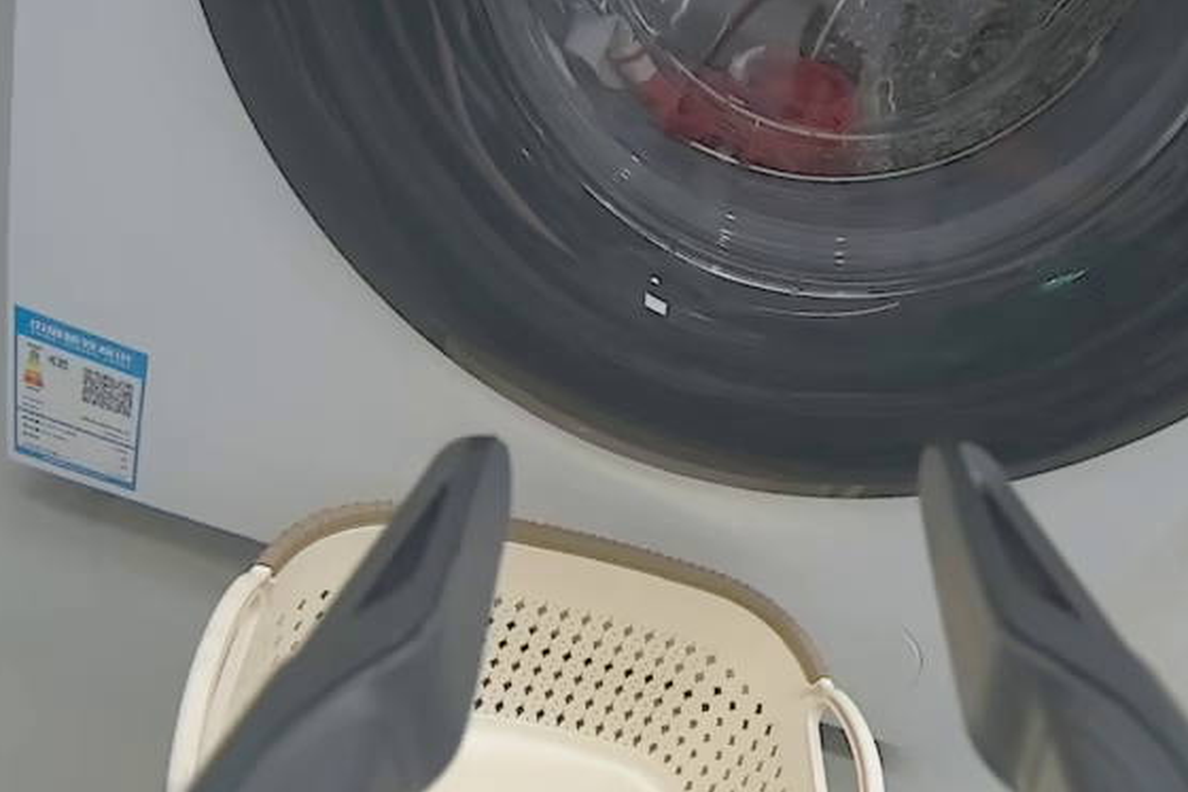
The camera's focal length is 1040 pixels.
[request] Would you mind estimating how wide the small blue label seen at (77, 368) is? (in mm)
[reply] 65
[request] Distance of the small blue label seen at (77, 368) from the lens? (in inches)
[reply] 19.3
